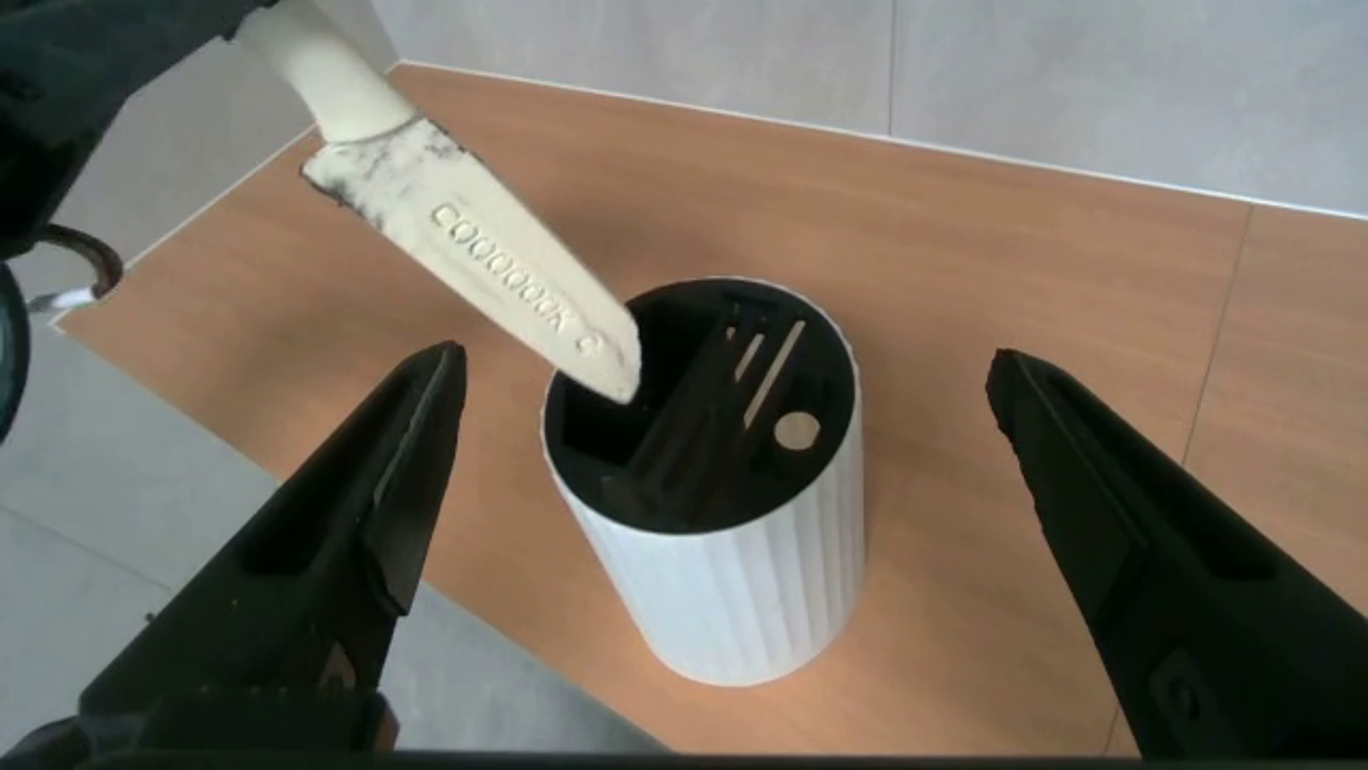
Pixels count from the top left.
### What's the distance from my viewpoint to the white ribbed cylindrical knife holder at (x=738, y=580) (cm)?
Roughly 30.5 centimetres

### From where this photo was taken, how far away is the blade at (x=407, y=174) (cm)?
Roughly 22.2 centimetres

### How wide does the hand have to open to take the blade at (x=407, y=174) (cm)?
Roughly 3.7 centimetres

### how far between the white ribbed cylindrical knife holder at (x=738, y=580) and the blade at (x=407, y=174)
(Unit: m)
Roughly 0.208 metres

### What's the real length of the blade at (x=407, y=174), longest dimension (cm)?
Roughly 13.1 centimetres

